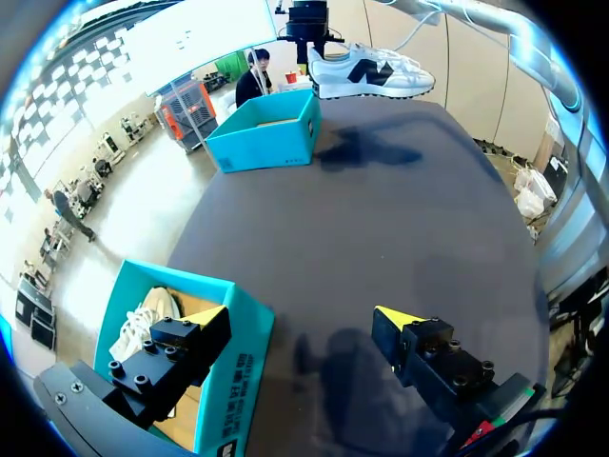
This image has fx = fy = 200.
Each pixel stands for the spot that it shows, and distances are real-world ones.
[INFO] dist pixel (364,79) to pixel (362,249): 0.35 metres
[INFO] nearer of pixel (362,249) and pixel (162,228): pixel (362,249)
[INFO] pixel (364,79) vs pixel (189,95) farther: pixel (189,95)
[INFO] pixel (171,143) range from camera: 3.61 metres
[INFO] lens-to-pixel (140,238) distance: 1.87 metres
